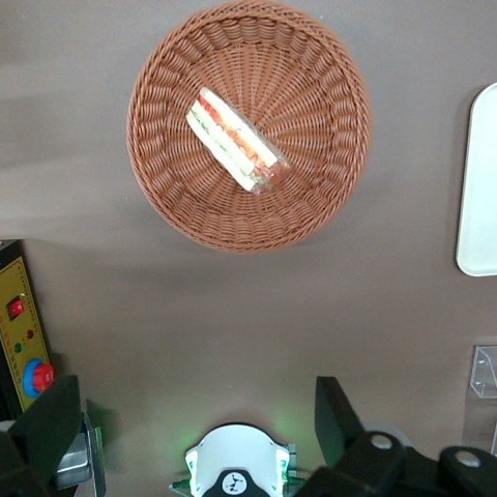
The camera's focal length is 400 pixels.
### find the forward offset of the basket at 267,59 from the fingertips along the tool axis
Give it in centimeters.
The basket at 267,59 is 37.1 centimeters ahead.

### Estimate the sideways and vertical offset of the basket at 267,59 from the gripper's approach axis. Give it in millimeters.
Move the gripper 60 millimeters to the right and 233 millimeters up.

